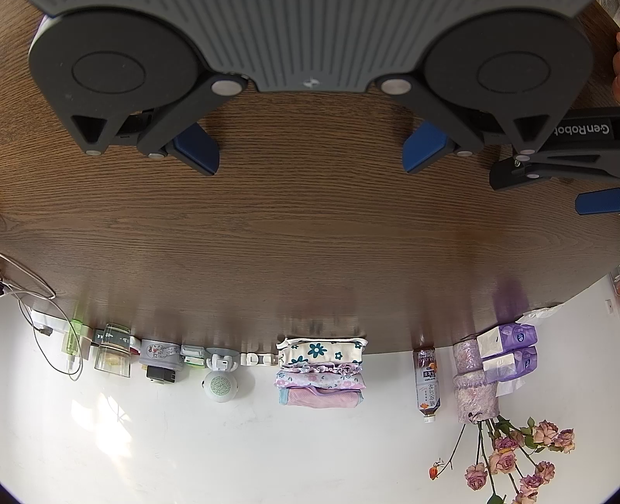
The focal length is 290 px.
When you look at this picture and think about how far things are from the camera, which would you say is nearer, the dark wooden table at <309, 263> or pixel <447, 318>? the dark wooden table at <309, 263>
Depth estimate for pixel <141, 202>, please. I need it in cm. 18.7 cm
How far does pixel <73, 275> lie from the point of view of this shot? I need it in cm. 30.0 cm
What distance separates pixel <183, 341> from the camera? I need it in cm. 59.3 cm
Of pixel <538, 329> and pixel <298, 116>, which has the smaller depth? pixel <298, 116>
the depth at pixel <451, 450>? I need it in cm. 60.5 cm
